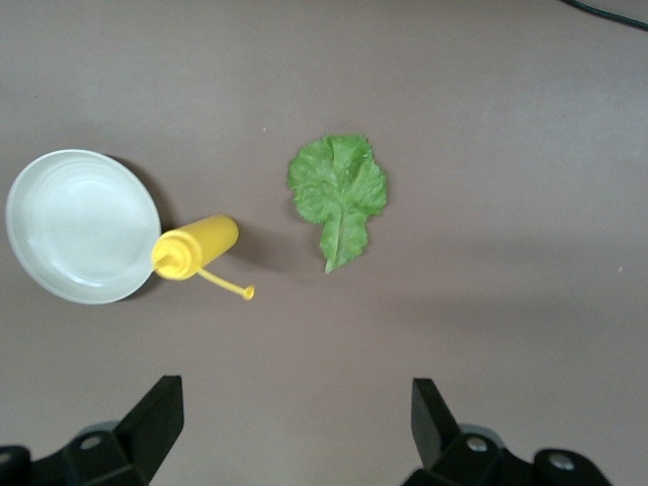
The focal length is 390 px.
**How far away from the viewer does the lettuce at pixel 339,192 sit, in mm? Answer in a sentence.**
The lettuce at pixel 339,192 has a depth from the camera of 476 millimetres.

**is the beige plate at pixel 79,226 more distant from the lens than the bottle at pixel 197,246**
yes

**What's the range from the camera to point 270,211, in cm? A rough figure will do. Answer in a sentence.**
Along the camera's viewing axis, point 270,211 is 50 centimetres out.

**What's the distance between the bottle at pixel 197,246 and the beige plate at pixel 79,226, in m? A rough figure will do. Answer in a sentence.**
Measured point to point, the bottle at pixel 197,246 and the beige plate at pixel 79,226 are 0.24 metres apart.

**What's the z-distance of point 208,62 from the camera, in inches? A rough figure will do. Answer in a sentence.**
The camera sees point 208,62 at a depth of 18 inches.

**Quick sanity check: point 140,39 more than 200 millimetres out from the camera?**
yes

